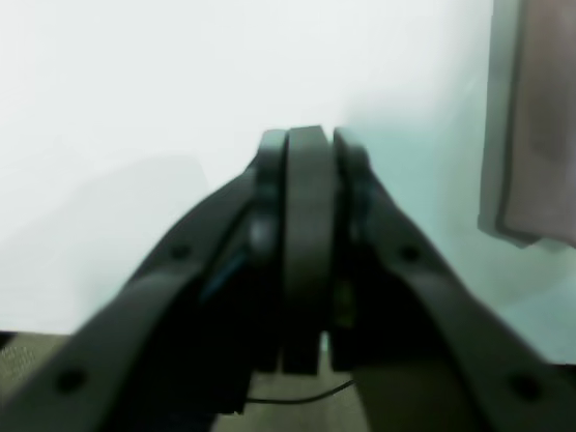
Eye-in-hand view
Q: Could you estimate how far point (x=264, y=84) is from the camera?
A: Roughly 0.219 metres.
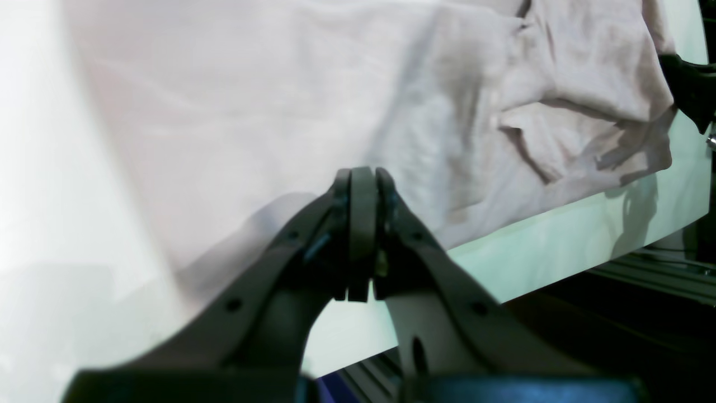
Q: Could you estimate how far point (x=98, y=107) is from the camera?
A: Roughly 0.156 metres.
